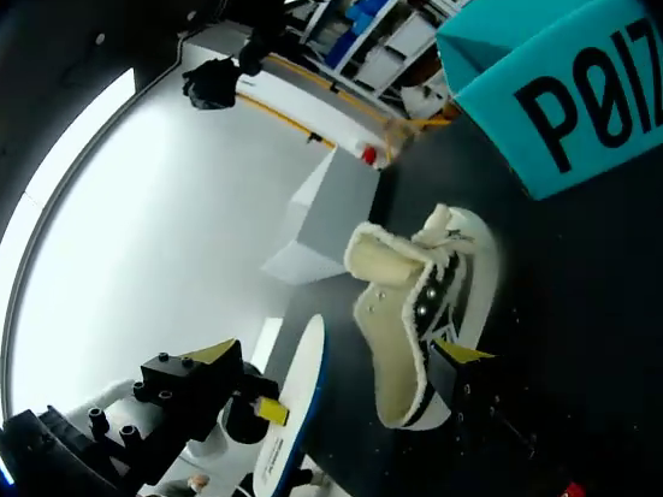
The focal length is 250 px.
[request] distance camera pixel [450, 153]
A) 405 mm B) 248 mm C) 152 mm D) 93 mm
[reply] A) 405 mm
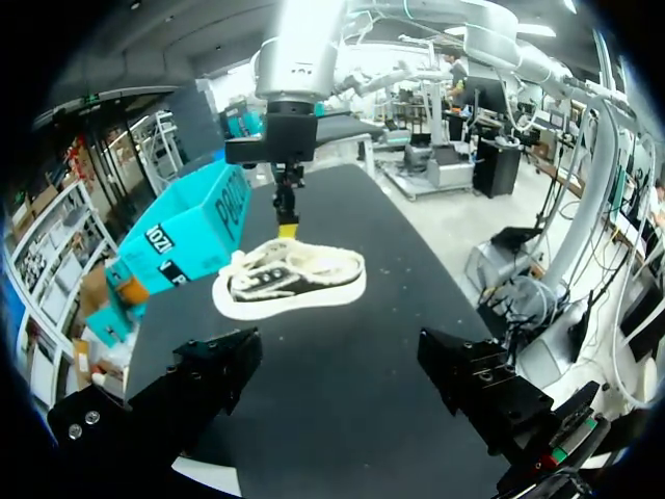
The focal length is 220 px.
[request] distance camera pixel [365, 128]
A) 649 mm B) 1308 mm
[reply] B) 1308 mm
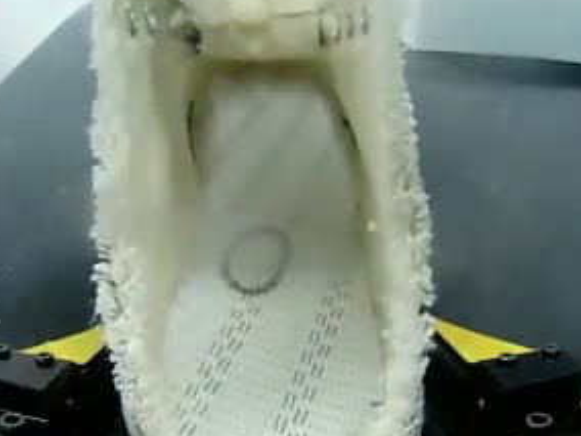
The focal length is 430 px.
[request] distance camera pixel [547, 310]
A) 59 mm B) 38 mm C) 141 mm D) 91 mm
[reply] C) 141 mm
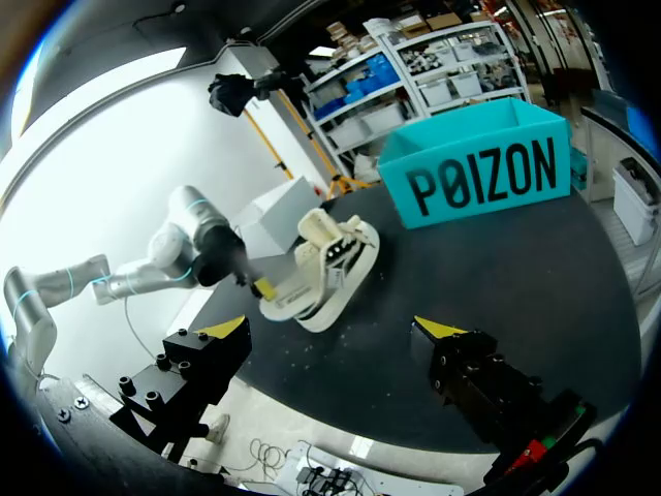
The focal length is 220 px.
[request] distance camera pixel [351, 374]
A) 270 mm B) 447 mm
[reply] A) 270 mm
